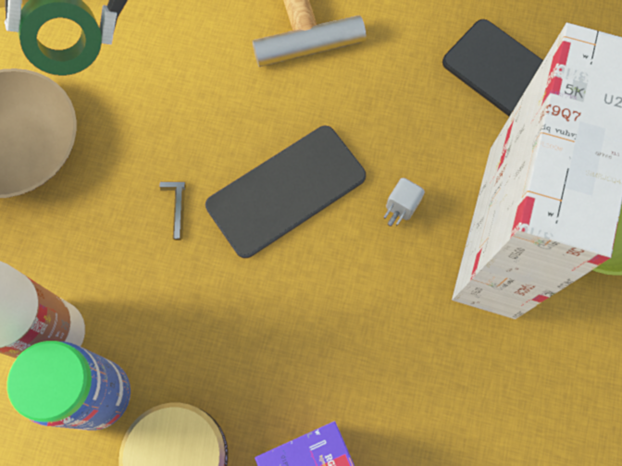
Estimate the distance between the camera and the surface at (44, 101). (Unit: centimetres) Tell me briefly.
Around 68.1 cm.
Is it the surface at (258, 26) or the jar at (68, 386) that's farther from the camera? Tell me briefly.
The surface at (258, 26) is the more distant one.
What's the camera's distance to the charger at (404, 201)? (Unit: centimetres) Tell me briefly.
Somewhere near 63.3 cm.
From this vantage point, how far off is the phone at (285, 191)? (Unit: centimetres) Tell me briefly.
It's roughly 66.0 cm from the lens.
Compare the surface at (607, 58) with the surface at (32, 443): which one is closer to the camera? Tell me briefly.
The surface at (607, 58) is closer.
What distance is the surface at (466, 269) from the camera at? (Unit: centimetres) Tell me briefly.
That's 60.8 cm.
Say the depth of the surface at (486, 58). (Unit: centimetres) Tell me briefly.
Depth: 70.4 cm.
